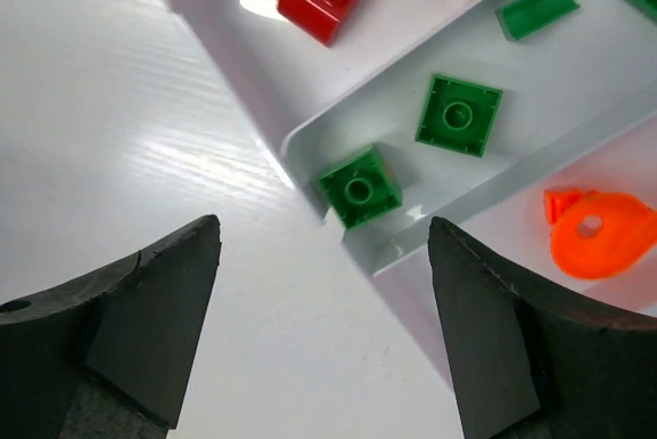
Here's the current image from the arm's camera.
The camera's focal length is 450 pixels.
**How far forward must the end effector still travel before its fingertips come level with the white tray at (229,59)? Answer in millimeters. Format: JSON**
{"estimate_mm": 100}

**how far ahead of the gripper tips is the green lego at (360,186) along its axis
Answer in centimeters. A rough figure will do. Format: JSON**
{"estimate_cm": 6}

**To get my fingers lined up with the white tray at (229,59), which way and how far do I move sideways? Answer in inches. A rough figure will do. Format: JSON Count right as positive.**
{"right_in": -2}

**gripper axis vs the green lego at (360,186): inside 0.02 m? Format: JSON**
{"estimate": false}

